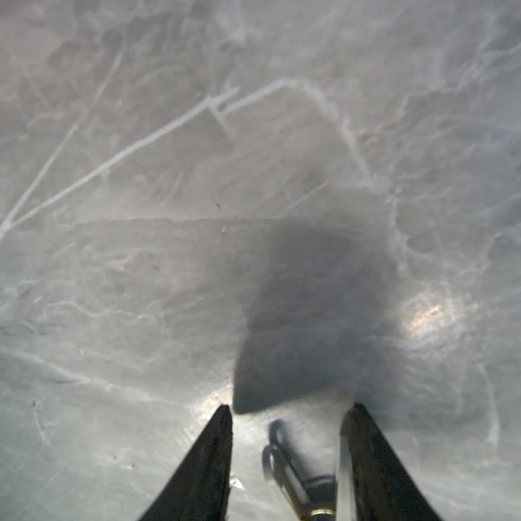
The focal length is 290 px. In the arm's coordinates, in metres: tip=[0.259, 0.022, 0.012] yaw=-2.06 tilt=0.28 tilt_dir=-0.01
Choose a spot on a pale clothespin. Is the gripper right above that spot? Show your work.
Pale clothespin: at (288, 469)
Going straight down, the gripper lands at: (293, 411)
Error right in the picture ≈ -0.002 m
Error up in the picture ≈ -0.022 m
Picture right, in the arm's axes = (cos(yaw), sin(yaw)) = (cos(-2.06), sin(-2.06)) = (-0.470, -0.883)
Picture up, in the arm's axes = (-sin(yaw), cos(yaw)) = (0.883, -0.470)
Move = error right · picture right + error up · picture up = -0.002 · (-0.470, -0.883) + (-0.022) · (0.883, -0.470) = (-0.018, 0.012) m
Goal = tip + move = (0.259, 0.022) + (-0.018, 0.012) = (0.241, 0.034) m
Length of the move = √((-0.018)² + 0.012²) = 0.022 m
Lined up (within 0.02 m)? 0.022 ≥ 0.02, so no
